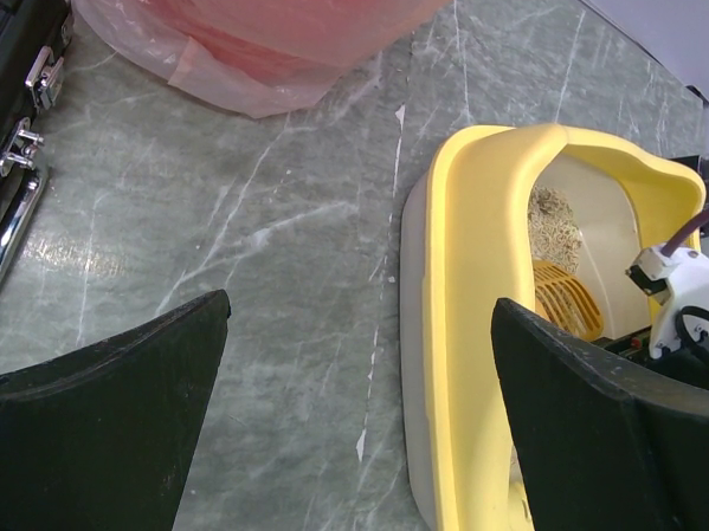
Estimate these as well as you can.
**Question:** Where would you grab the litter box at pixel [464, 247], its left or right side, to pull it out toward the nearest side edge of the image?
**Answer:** right

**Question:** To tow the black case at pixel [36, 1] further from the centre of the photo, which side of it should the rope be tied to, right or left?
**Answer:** left

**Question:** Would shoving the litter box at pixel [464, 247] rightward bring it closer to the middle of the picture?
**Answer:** no

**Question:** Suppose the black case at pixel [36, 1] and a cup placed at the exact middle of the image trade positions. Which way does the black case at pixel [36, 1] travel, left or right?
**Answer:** right

